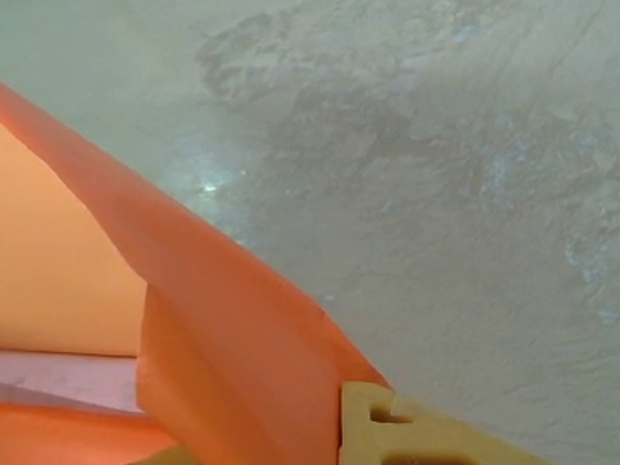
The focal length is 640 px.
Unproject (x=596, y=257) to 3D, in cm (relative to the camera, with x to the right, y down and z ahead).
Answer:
(11.6, 1.0, 25.3)

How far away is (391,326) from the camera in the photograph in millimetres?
270

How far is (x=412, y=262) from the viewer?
0.927ft

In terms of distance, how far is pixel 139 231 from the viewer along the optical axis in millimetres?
85

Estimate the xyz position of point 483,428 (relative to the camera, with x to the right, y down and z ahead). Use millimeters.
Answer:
(64, 72, 236)

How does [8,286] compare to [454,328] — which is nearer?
[8,286]

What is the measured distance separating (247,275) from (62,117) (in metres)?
0.388

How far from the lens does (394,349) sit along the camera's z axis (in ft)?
0.866

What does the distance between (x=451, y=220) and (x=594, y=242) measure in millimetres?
62

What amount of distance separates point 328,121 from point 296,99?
3.1 cm

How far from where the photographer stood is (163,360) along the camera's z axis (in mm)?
67

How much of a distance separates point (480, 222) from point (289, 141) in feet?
0.391

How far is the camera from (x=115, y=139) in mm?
404

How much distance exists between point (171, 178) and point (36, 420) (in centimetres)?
25.3

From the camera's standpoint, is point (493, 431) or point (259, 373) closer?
point (259, 373)

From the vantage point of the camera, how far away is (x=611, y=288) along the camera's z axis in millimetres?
245

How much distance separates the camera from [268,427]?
0.072 meters

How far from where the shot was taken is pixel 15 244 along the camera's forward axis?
11.9 cm

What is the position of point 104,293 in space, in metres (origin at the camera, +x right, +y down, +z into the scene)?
(-0.037, 0.011, 0.118)

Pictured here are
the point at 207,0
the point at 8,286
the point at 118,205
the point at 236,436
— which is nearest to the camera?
the point at 236,436

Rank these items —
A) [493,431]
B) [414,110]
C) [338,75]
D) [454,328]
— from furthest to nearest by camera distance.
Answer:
[338,75]
[414,110]
[454,328]
[493,431]

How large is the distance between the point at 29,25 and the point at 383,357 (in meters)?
0.434

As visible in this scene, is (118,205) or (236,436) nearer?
(236,436)
